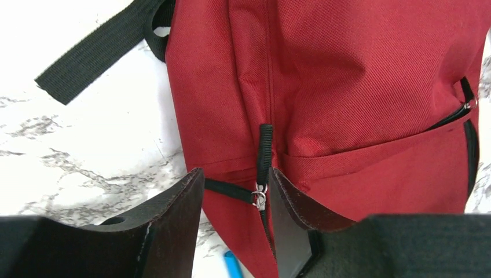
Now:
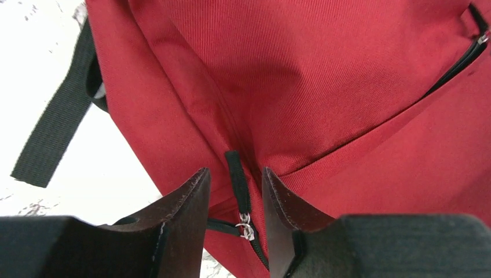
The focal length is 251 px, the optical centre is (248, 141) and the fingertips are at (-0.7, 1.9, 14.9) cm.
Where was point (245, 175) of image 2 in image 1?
[272, 150]
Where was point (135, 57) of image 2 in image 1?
[212, 12]
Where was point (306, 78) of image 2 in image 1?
[366, 76]
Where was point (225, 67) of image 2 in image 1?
[300, 47]
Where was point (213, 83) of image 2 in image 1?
[269, 61]
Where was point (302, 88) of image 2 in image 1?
[357, 83]
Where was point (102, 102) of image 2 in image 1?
[161, 41]
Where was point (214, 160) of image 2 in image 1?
[245, 130]
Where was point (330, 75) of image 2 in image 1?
[381, 81]
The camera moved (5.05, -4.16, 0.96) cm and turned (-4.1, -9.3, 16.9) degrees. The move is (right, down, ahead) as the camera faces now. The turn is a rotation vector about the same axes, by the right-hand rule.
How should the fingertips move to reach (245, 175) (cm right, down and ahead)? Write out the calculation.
Match in image 1: (272, 150)
Lens distortion: small
Corrected for the turn = (272, 150) rotated by (4.1, 9.3, -16.9) degrees = (313, 119)
Disparity in x = 313 - 245 = 68 px
Pixels from centre = 313 - 248 = 65 px
Depth = (focal length * move right - pixels from centre * move ahead) / disparity = (251 * 5.05 - 65 * 0.96) / 68 = (1267.55 - 62.4) / 68 = 1205.15 / 68 = 17.7 cm
Right of the camera = (x - centre x) * depth / focal length = (245 - 248) * 17.7 / 251 = -0.2 cm
Down from the camera = (y - centre y) * depth / focal length = (175 - 141) * 17.7 / 251 = 2.4 cm
Offset = (right, down, depth) - fingertips = (-0.2, 2.4, 17.7) - (-0.7, 1.9, 14.9) = (0.5, 0.5, 2.8) cm
Between the fingers? no
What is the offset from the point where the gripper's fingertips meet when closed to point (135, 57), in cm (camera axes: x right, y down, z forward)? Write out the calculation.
Match in image 1: (212, 12)
Lens distortion: small
Corrected for the turn = (212, 12) rotated by (4.1, 9.3, -16.9) degrees = (213, 2)
Disparity in x = 213 - 135 = 78 px
Pixels from centre = 213 - 248 = -35 px
Depth = (focal length * move right - pixels from centre * move ahead) / disparity = (251 * 5.05 - (-35) * 0.96) / 78 = (1267.55 - (-33.6)) / 78 = 1301.15 / 78 = 16.7 cm
Right of the camera = (x - centre x) * depth / focal length = (135 - 248) * 16.7 / 251 = -7.5 cm
Down from the camera = (y - centre y) * depth / focal length = (57 - 141) * 16.7 / 251 = -5.6 cm
Offset = (right, down, depth) - fingertips = (-7.5, -5.6, 16.7) - (-0.7, 1.9, 14.9) = (-6.8, -7.5, 1.8) cm
Between the fingers? no
